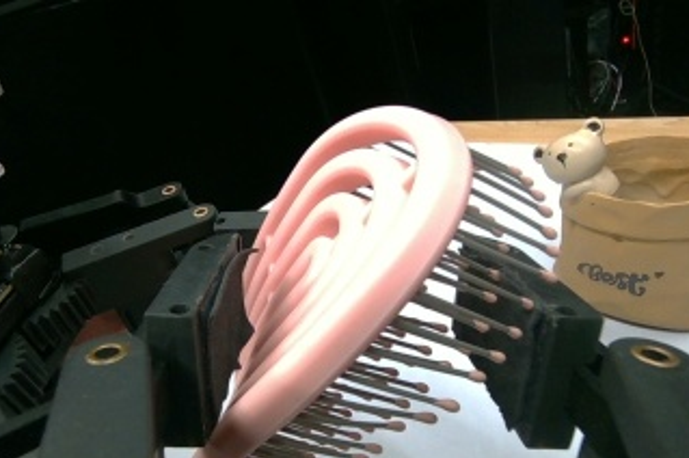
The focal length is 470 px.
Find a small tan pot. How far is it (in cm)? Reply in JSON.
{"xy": [651, 260], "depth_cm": 21.5}
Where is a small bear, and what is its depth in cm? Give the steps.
Pixel: (571, 156)
Endpoints: (566, 136), (596, 191)
Size in the image = sqrt((596 - 566)^2 + (191 - 136)^2) = 63 px
Actual size ≈ 3.0 cm
Distance = focal length * actual size / size in the image = 470 * 3.0 / 63 = 22.4 cm
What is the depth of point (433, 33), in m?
1.40
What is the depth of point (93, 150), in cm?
106.2
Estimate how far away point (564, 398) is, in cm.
7.4
